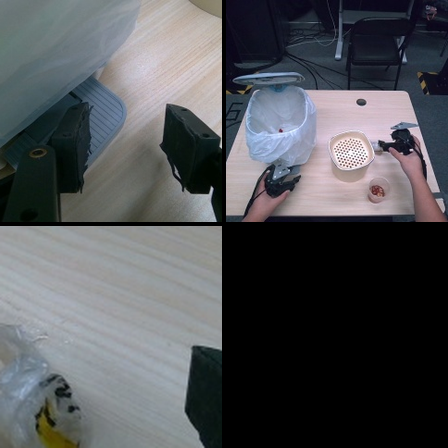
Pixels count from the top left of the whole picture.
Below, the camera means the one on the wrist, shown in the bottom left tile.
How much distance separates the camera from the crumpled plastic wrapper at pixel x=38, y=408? The crumpled plastic wrapper at pixel x=38, y=408 has a depth from the camera of 5.2in.
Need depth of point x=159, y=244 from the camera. Point x=159, y=244 has a depth from the camera of 9.0in.
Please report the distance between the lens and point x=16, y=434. Point x=16, y=434 is at a depth of 5.3in.
